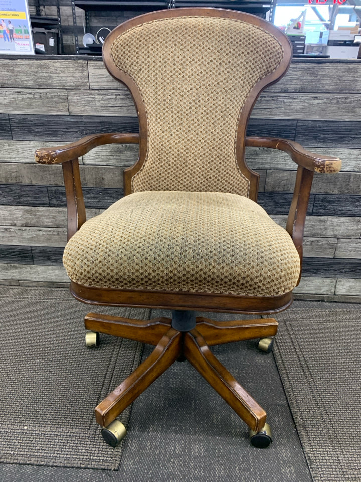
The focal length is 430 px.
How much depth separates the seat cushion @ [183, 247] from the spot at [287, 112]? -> 53.5 cm
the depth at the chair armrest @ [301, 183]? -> 96.0 cm
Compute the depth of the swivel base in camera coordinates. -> 116.7 cm
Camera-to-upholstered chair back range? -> 119.3 cm
